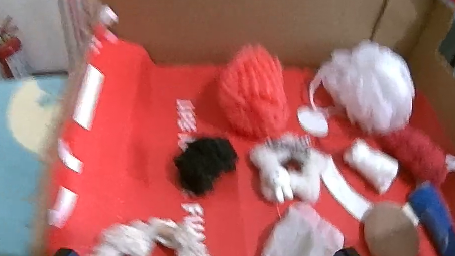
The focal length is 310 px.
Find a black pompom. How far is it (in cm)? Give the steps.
Pixel: (206, 158)
Edges: (180, 184), (229, 141)
Size in the image = √((229 - 180)² + (184 - 141)²) = 65 px
True size ≈ 4.5 cm
Depth = focal length × true size / size in the image = 310 × 4.5 / 65 = 21.5 cm
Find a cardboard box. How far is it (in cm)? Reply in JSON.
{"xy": [192, 2], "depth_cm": 24.6}
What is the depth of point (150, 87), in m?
0.278
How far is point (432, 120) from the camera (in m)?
0.269
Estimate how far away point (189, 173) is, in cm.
20.8
